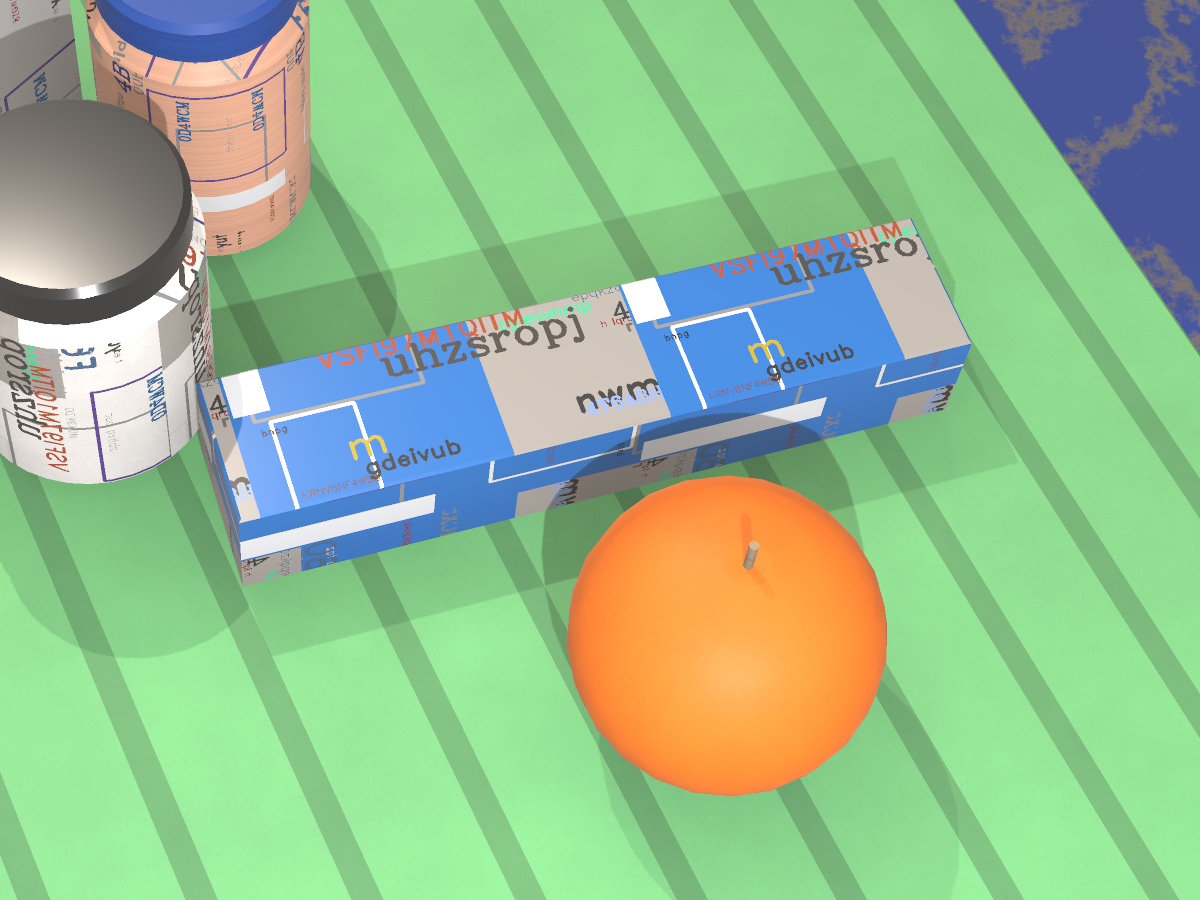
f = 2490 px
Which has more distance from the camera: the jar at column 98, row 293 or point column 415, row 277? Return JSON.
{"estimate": "point column 415, row 277"}
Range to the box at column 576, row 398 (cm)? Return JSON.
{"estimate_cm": 67.9}
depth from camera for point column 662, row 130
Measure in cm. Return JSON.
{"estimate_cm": 77.7}
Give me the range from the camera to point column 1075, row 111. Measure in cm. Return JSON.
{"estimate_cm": 177.6}
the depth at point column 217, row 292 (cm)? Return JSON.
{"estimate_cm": 73.0}
